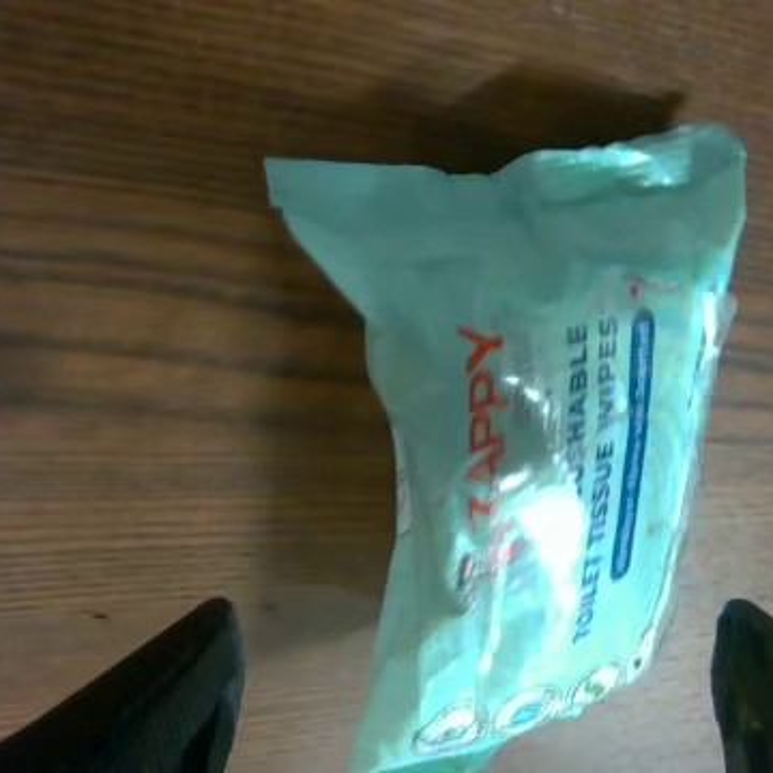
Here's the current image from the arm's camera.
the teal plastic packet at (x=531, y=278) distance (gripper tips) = 2 in
